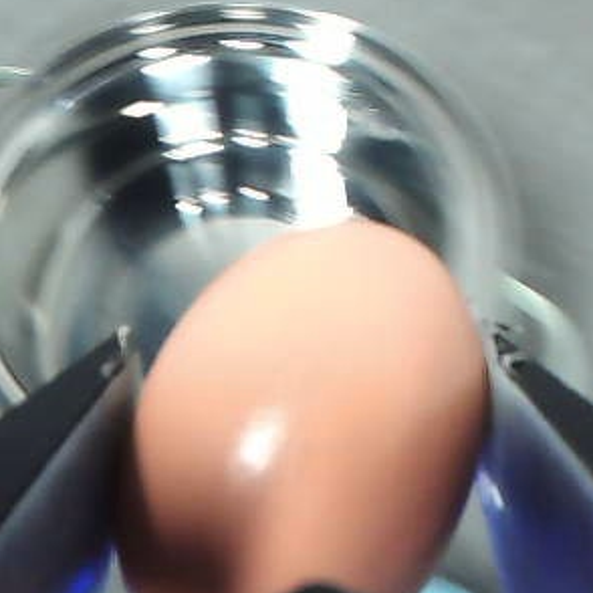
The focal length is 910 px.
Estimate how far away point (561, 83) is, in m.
0.57
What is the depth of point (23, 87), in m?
0.40
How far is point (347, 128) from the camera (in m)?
0.43
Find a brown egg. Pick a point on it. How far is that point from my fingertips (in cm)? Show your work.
Where the fingertips would meet: at (303, 352), depth ≈ 13.4 cm
Brown egg: at (309, 430), depth ≈ 9.7 cm
Forward = object depth − fingertip depth = 9.7 − 13.4 = -3.7 cm
Right of the fingertips ≈ 0.1 cm
Down from the fingertips ≈ 0.1 cm
Straight-line distance = √(forward² + right² + down²) = √((-3.7)² + 0.1² + 0.1²) = 3.7 cm
